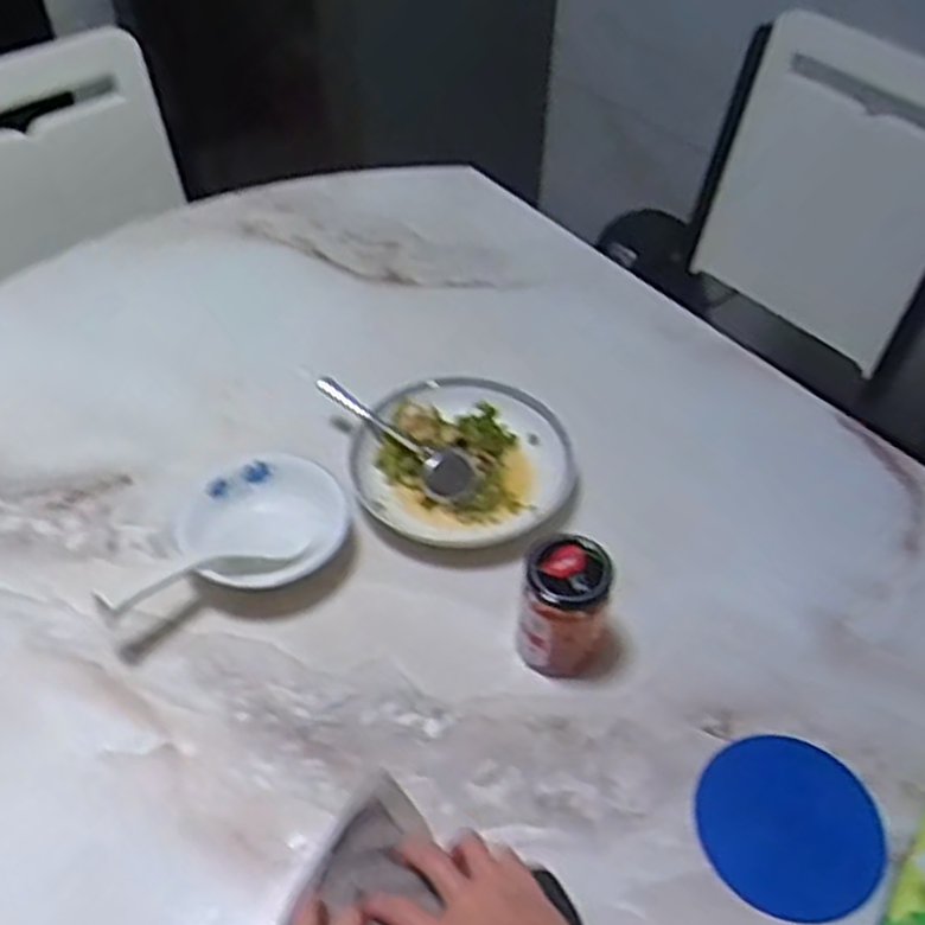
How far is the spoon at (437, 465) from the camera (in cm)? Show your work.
Opposite edges: (315, 385), (476, 478)
True size across the line of sight ≈ 17.2 cm
Size in pixels = √((476 − 315)² + (478 − 385)²) = 186 px
Focal length ≈ 940 px
Distance from the camera = focal length × true size ÷ size in pixels = 940 × 17.2 ÷ 186 = 86.9 cm
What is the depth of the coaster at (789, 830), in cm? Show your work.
Opposite edges: (696, 830), (883, 830)
True size across the line of sight ≈ 13.2 cm
Size in pixels = 883 − 696 = 187 px
Distance from the camera = focal length × true size ÷ size in pixels = 940 × 13.2 ÷ 187 = 66.4 cm
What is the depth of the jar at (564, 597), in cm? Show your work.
Opposite edges: (574, 534), (555, 678)
True size across the line of sight ≈ 11.0 cm
Size in pixels = √((574 − 555)² + (678 − 534)²) = 145 px
Distance from the camera = focal length × true size ÷ size in pixels = 940 × 11.0 ÷ 145 = 71.3 cm
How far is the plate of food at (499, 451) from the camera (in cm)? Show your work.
Opposite edges: (347, 462), (575, 462)
True size across the line of sight ≈ 20.8 cm
Size in pixels = 575 − 347 = 228 px
Distance from the camera = focal length × true size ÷ size in pixels = 940 × 20.8 ÷ 228 = 85.8 cm
